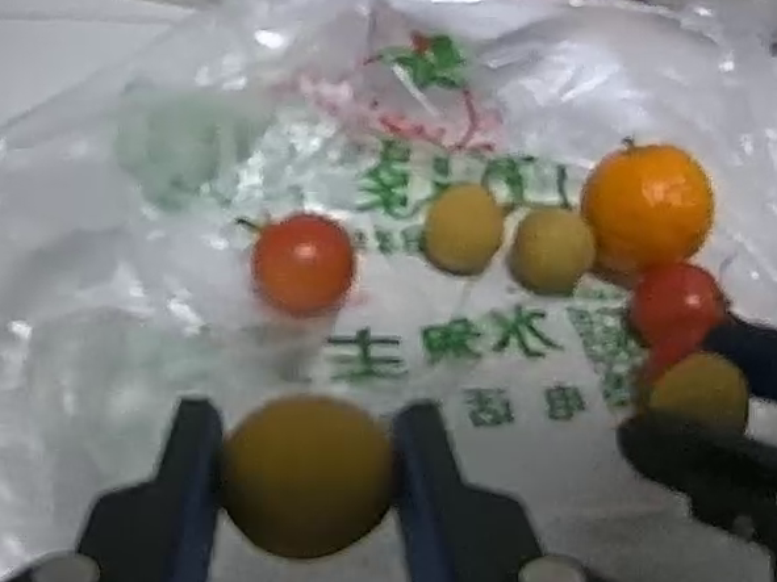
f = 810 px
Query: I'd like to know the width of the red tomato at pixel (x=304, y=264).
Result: 2.8 centimetres
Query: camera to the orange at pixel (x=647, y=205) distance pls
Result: It's about 22.4 centimetres away.
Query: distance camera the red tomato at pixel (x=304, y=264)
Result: Approximately 21.3 centimetres.
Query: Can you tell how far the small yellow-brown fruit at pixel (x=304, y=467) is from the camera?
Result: It's roughly 10.5 centimetres from the lens.
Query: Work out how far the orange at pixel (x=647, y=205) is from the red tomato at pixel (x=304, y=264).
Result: Just about 10.4 centimetres.
